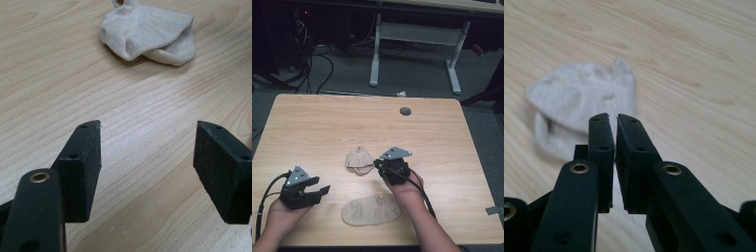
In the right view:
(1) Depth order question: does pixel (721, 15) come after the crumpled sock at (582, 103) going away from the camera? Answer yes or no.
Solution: Yes.
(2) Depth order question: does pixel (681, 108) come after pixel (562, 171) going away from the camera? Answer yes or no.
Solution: Yes.
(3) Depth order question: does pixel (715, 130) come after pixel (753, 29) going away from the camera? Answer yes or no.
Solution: No.
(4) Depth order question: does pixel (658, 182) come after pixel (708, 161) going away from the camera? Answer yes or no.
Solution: No.
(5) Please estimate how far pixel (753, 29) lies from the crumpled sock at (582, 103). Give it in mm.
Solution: 247
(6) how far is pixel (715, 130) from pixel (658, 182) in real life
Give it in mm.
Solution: 147
